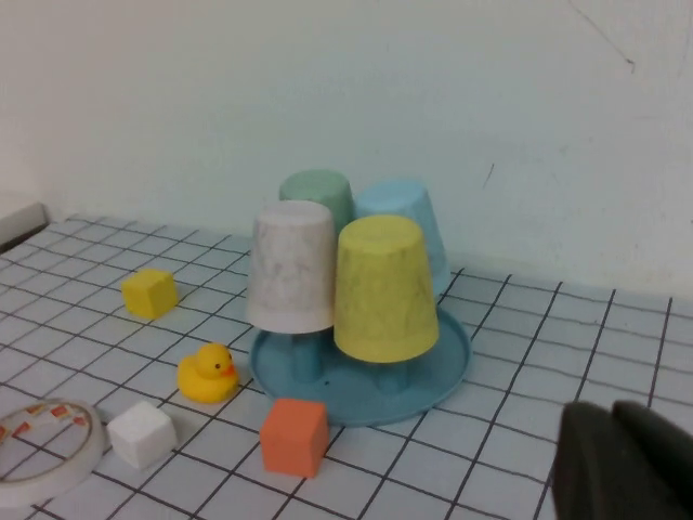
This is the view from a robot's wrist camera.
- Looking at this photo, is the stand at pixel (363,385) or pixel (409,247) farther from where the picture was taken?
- the stand at pixel (363,385)
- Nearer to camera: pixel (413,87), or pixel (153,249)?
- pixel (413,87)
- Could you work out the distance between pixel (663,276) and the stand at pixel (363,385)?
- 26.6 cm
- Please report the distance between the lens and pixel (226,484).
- 38.9 cm
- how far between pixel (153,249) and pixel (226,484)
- 33.6 cm
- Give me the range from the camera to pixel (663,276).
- 53.0 cm
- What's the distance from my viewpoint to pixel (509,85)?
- 51.5 cm
